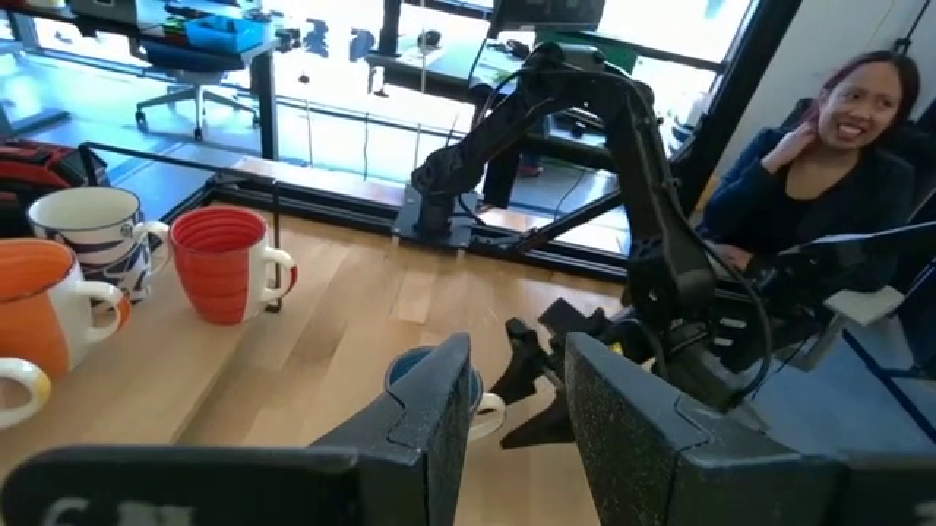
the handle near (18,370) vertical displacement from fingertip boresight, wrist camera ... 124 mm down
the red mug near (223,253) lateral position vs fingertips ... 246 mm left
the orange mug near (50,333) left/right from fingers ... 349 mm left
